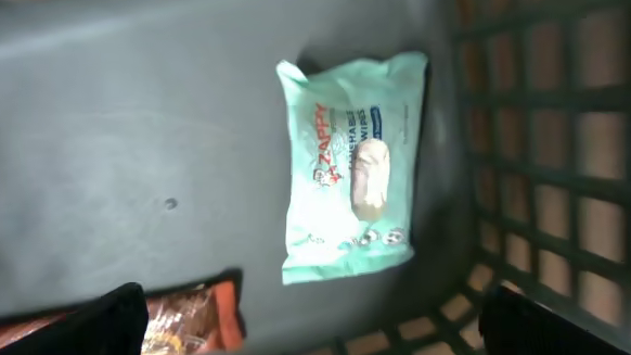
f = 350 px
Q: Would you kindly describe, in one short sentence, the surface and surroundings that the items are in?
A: The items lie on a smooth grey surface beside a dark, grid-like mesh side with square openings.
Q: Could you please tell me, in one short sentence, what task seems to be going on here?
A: A gripper seems to be picking packaged items out of a container, or placing them in it.
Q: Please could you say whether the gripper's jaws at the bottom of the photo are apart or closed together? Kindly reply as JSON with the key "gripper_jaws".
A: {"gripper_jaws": "apart"}
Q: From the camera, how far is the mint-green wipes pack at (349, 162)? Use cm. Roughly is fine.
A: 19 centimeters
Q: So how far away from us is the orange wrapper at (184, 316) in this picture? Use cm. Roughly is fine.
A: 21 centimeters
